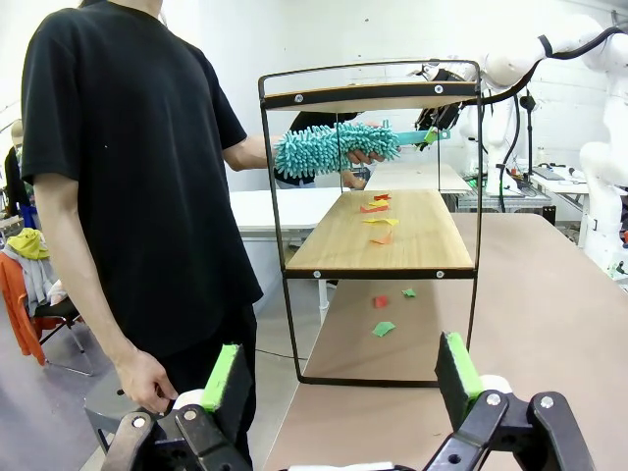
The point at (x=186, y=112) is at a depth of 0.55m.
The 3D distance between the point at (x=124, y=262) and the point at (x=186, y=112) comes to 0.27m.
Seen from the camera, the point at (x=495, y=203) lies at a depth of 1.86m.
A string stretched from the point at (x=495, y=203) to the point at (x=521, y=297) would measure 1.50m.
